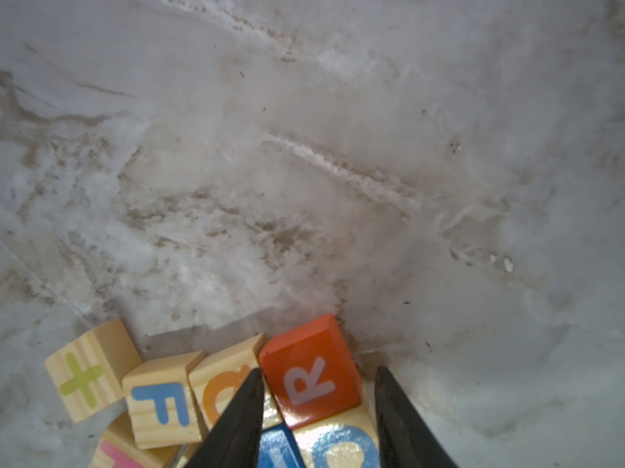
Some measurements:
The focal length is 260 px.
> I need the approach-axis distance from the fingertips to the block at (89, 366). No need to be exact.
1 cm
